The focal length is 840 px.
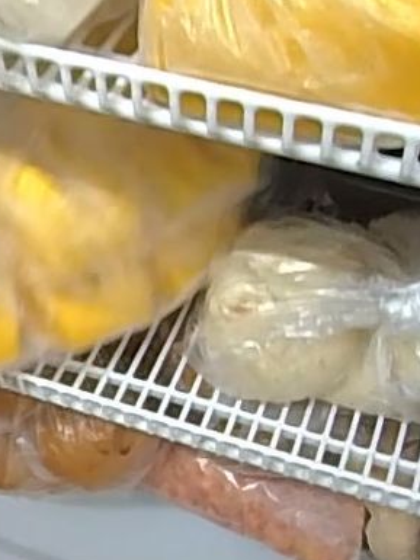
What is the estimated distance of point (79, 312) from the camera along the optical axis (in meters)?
0.399

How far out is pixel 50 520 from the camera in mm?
634

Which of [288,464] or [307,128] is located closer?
[307,128]

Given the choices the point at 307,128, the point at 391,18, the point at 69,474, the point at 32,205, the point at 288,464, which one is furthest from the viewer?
the point at 69,474

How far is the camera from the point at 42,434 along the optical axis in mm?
502

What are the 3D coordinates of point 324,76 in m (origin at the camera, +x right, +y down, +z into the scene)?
(0.030, -0.054, 0.228)

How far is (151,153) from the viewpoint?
400 mm

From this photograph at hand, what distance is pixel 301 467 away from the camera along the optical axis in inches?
15.68

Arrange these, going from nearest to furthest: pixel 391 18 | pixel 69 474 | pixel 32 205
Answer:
pixel 391 18
pixel 32 205
pixel 69 474

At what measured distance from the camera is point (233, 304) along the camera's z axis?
0.388m

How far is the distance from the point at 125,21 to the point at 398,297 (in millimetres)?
147

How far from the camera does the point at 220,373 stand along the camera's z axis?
407 millimetres

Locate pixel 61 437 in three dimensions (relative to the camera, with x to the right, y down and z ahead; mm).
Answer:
(-90, 95, 502)

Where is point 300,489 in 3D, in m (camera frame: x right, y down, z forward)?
(0.059, 0.138, 0.542)

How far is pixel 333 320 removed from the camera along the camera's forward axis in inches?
14.43

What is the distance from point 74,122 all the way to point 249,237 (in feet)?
0.323

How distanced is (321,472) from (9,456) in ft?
0.689

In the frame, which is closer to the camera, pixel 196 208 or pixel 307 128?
pixel 307 128

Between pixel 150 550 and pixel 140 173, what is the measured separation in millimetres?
342

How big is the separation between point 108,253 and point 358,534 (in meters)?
0.273

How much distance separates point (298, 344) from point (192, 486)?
21.5 cm

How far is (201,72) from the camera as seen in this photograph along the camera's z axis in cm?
24.5

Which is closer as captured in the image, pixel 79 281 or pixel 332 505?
pixel 79 281
